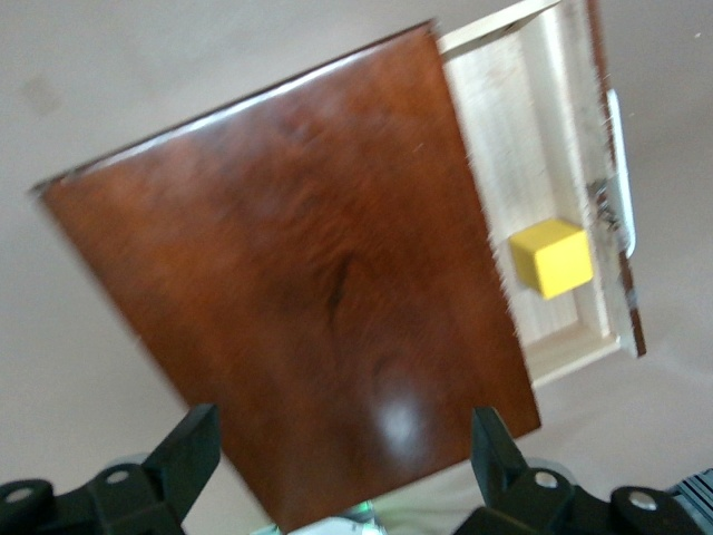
The breadth of the yellow block is about 0.07 metres.
The distance between the lens and the yellow block is 0.37 metres.
